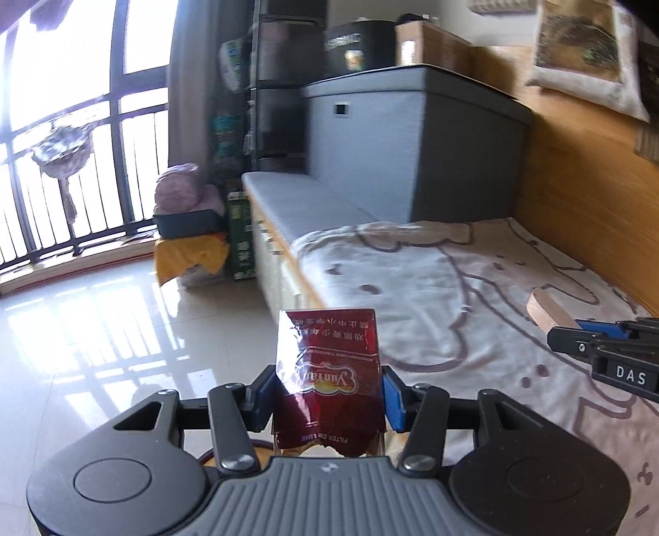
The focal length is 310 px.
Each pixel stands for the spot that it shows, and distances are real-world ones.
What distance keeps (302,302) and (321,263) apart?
24.3 centimetres

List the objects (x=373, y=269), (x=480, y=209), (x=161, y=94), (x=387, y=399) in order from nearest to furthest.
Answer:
(x=387, y=399) < (x=373, y=269) < (x=480, y=209) < (x=161, y=94)

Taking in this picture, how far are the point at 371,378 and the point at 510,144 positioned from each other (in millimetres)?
748

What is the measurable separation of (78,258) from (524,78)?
93.26 inches

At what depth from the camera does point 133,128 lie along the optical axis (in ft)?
4.354

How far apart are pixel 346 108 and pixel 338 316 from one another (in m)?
0.788

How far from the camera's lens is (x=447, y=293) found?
43.9 centimetres

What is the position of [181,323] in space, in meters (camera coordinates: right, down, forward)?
(-0.631, 0.100, 1.205)

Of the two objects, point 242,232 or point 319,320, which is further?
point 242,232

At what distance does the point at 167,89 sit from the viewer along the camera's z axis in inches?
47.10

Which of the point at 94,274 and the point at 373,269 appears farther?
the point at 94,274

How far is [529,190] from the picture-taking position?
2.105 ft

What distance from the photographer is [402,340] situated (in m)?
0.345

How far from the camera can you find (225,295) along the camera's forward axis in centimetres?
138.3

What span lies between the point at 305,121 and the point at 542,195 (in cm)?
87.0

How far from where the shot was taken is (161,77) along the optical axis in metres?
1.213

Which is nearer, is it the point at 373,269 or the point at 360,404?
the point at 360,404

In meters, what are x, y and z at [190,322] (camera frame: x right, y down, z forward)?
(-0.594, 0.093, 1.220)

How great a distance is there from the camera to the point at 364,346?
139mm

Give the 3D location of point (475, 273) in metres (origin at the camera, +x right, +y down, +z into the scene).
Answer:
(0.259, -0.047, 0.498)

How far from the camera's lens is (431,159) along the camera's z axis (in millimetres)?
537

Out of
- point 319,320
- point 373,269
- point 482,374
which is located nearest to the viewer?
point 319,320

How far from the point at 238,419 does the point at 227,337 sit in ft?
3.747
